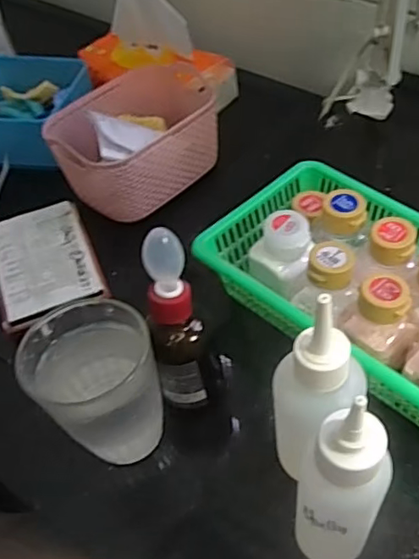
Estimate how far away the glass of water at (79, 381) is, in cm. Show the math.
Edge pixels: (108, 297), (108, 464)
Actual span ~ 9.6 cm
Span in the image = 464 - 297 = 167 px
Focal length ~ 540 px
Depth = focal length * actual span / span in the image = 540 * 9.6 / 167 = 31.0 cm
